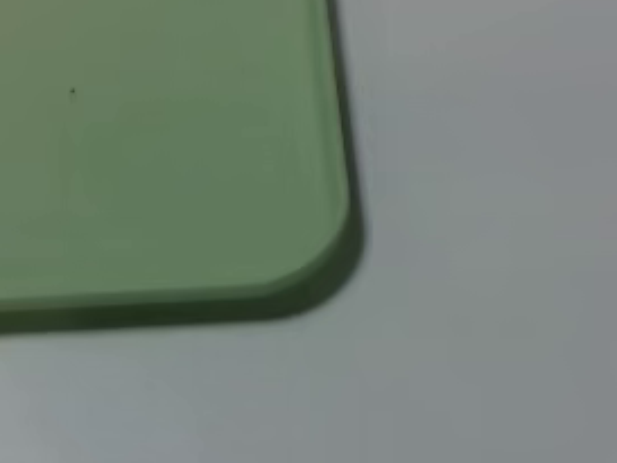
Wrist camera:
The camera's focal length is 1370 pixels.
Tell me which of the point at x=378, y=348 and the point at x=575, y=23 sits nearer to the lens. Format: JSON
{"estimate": "point at x=378, y=348"}
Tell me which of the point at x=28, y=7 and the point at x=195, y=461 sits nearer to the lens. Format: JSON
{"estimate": "point at x=195, y=461"}
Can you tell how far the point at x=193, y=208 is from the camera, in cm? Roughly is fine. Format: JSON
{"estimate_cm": 43}
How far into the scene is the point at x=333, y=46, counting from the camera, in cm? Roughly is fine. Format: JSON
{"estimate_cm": 47}
